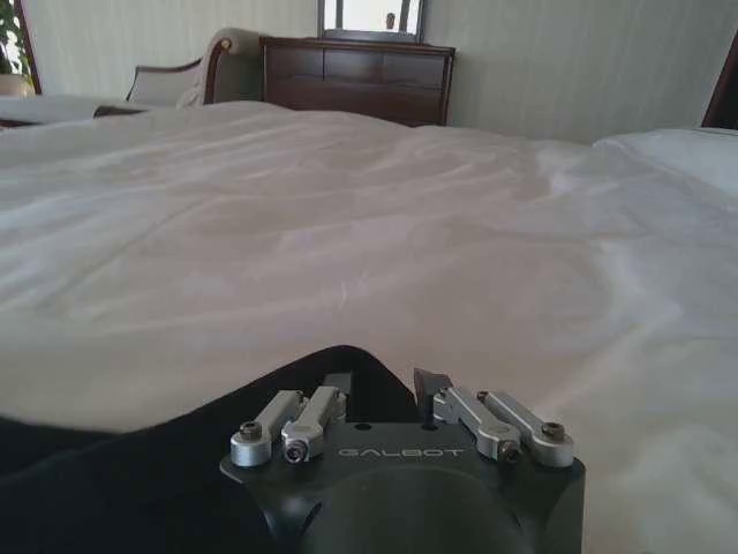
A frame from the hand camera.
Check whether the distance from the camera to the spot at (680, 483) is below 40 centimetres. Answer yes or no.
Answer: Yes
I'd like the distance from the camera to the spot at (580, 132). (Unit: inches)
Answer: About 116.6 inches
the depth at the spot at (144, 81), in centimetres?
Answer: About 331.8 centimetres
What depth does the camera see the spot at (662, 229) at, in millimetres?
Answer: About 486 millimetres
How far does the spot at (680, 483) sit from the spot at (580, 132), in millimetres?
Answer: About 3238 millimetres
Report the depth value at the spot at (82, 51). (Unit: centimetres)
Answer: About 343.0 centimetres
